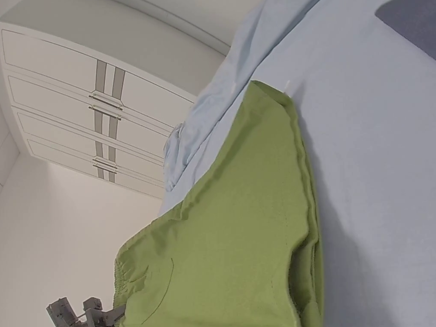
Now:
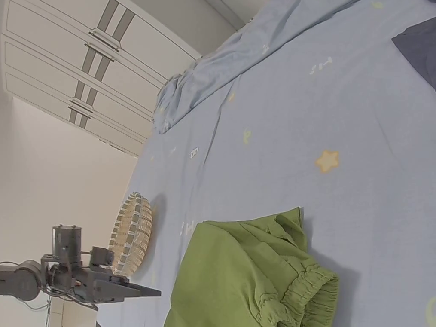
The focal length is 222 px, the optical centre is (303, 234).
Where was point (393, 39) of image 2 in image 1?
[376, 13]
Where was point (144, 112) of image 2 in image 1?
[165, 162]
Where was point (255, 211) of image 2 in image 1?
out of view
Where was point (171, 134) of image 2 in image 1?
[174, 194]
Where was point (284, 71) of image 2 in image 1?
hidden
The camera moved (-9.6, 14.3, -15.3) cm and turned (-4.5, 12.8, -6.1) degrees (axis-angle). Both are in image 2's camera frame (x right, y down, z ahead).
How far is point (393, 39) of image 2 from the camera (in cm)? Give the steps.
Same point in image 1: (376, 13)
Lens distortion: too large to triangulate
Estimated depth: about 28.2 cm
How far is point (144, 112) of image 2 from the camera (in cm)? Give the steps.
Same point in image 1: (165, 162)
Lens distortion: too large to triangulate
Estimated depth: about 139.0 cm
